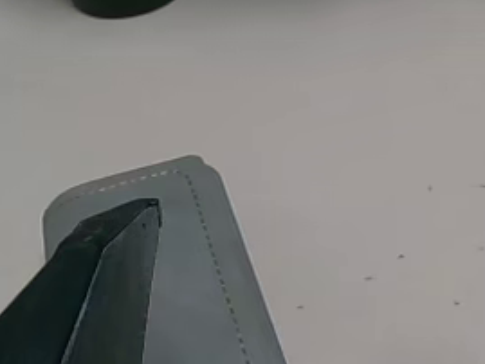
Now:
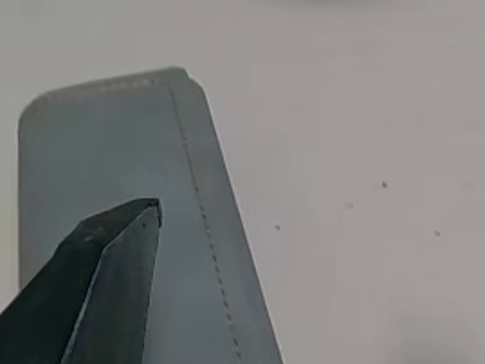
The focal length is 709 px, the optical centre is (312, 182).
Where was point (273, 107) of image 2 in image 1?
[286, 183]
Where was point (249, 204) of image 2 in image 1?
[270, 285]
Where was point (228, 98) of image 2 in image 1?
[241, 176]
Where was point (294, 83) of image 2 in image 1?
[305, 157]
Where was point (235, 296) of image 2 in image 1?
out of view
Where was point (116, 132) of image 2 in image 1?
hidden
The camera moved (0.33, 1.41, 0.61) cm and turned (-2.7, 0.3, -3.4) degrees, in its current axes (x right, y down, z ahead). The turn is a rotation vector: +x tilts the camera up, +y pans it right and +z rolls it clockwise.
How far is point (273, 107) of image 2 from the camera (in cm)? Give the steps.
Match in image 1: (286, 183)
Lens distortion: small
Without the rotation = (286, 183) rotated by (2.7, -0.3, 3.4) degrees = (283, 148)
Disparity in y = 148 − 107 = 41 px
Pixels from centre = 148 − 182 = -34 px
Depth = (focal length × move down − pixels from centre × move ahead) ÷ disparity = (709 × 1.41 − (-34) × 0.61) ÷ 41 = (999.69 − (-20.74)) ÷ 41 = 1020.43 ÷ 41 = 24.9 cm
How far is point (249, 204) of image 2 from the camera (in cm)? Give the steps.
Match in image 1: (270, 285)
Lens distortion: small
Without the rotation = (270, 285) rotated by (2.7, -0.3, 3.4) degrees = (262, 248)
Disparity in y = 248 − 204 = 44 px
Pixels from centre = 248 − 182 = 66 px
Depth = (focal length × move down − pixels from centre × move ahead) ÷ disparity = (709 × 1.41 − 66 × 0.61) ÷ 44 = (999.69 − 40.26) ÷ 44 = 959.43 ÷ 44 = 21.8 cm
